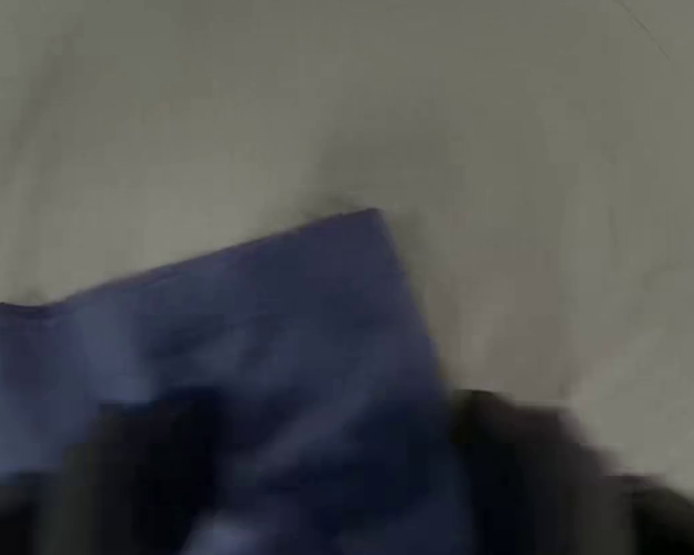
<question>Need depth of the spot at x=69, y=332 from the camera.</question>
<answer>101 millimetres</answer>
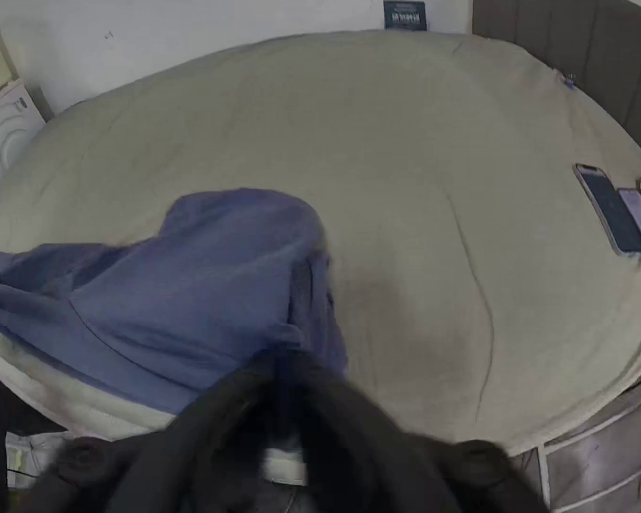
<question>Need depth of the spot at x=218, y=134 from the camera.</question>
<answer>341 millimetres</answer>
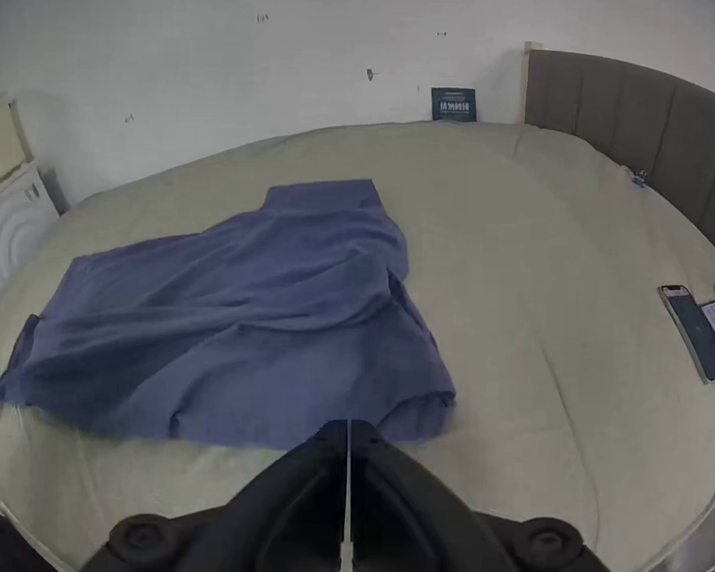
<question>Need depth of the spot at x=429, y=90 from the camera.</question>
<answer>877 millimetres</answer>
